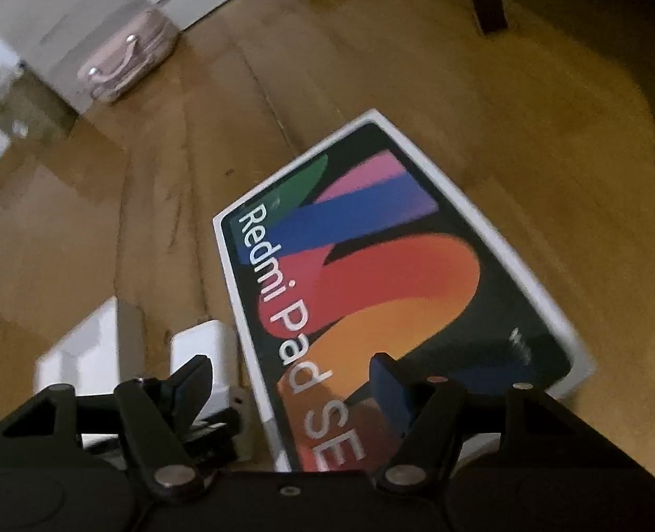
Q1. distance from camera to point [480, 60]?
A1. 34.9 cm

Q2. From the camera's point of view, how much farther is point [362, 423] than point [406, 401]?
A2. 8.9 cm

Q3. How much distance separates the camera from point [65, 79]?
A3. 94.0 cm

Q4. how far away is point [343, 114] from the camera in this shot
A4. 39.5 cm

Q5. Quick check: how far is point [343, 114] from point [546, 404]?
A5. 37.3 cm

